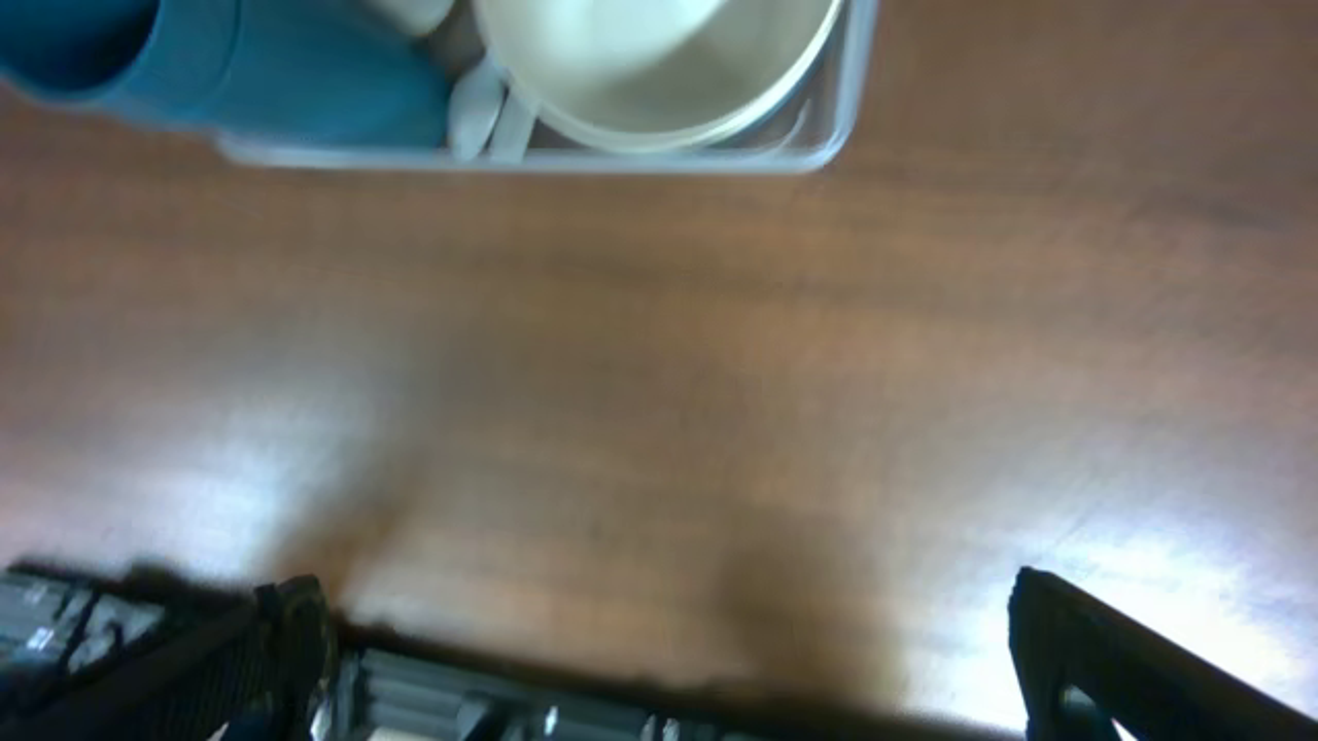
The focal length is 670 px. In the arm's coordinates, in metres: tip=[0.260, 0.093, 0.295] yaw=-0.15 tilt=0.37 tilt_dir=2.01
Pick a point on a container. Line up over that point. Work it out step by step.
Container: pixel (793, 143)
Where the gripper would land: (765, 366)
Error right in the image ≈ 0.013 m
Error up in the image ≈ 0.123 m
Image right, in the arm's axes = (cos(yaw), sin(yaw)) = (cos(-0.15), sin(-0.15)) = (0.989, -0.149)
Image up, in the arm's axes = (-sin(yaw), cos(yaw)) = (0.149, 0.989)
Move = error right × image right + error up × image up = 0.013 × (0.989, -0.149) + 0.123 × (0.149, 0.989) = (0.031, 0.120) m
New position = tip + move = (0.260, 0.093) + (0.031, 0.120) = (0.291, 0.213) m
Length of the move = √(0.031² + 0.120²) = 0.124 m
Lined up to begin with (within 0.02 m)? 0.124 ≥ 0.02, so no
